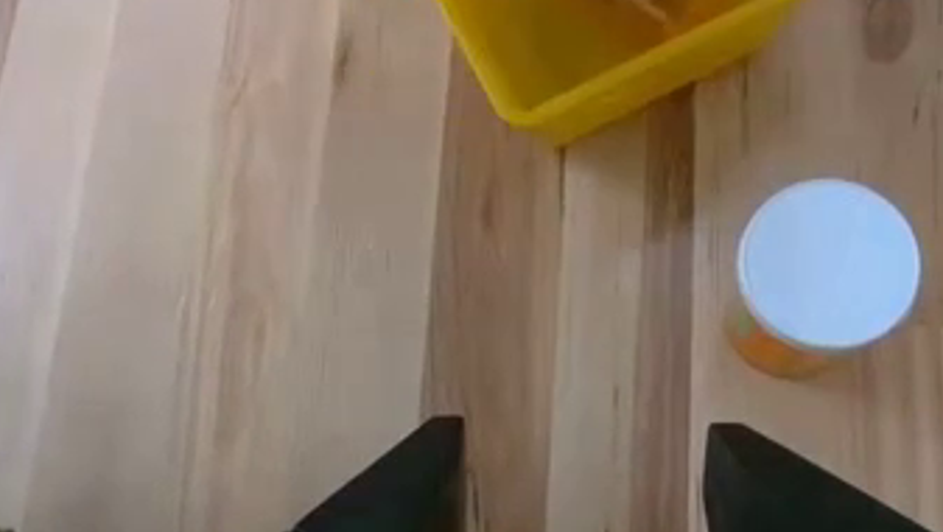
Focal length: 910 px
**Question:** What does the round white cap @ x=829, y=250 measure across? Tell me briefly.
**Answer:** roughly 1.8 in

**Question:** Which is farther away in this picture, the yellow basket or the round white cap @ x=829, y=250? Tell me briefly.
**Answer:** The yellow basket is farther.

